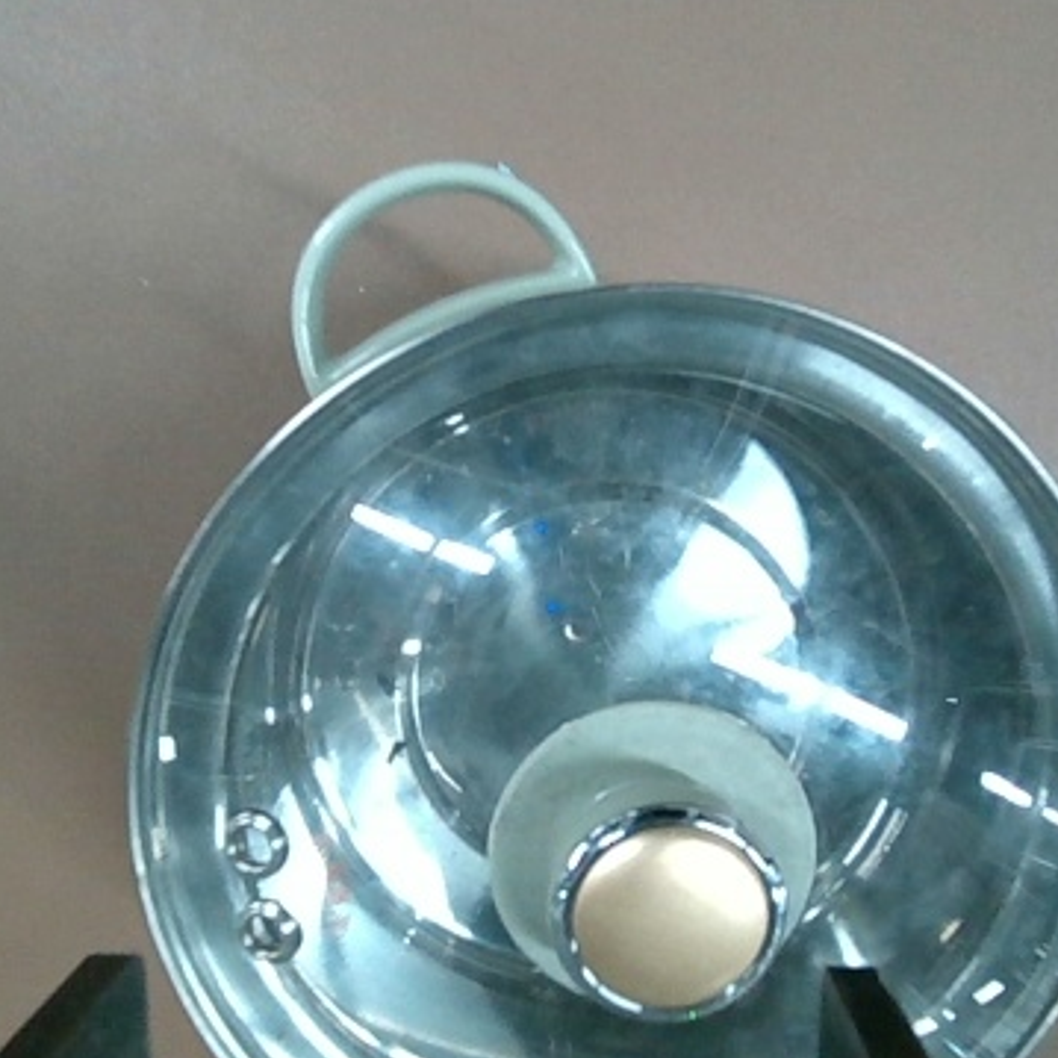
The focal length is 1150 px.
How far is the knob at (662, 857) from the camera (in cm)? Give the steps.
Physical size ≈ 6.1 cm
Opposite edges: (511, 781), (793, 923)
Size in pixels = √((793 − 511)² + (923 − 781)²) = 316 px
Depth = focal length × physical size ÷ size in pixels = 1150 × 6.1 ÷ 316 = 22.2 cm
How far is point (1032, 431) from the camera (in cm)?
39.4
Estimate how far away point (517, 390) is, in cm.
26.4
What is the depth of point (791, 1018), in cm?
28.6
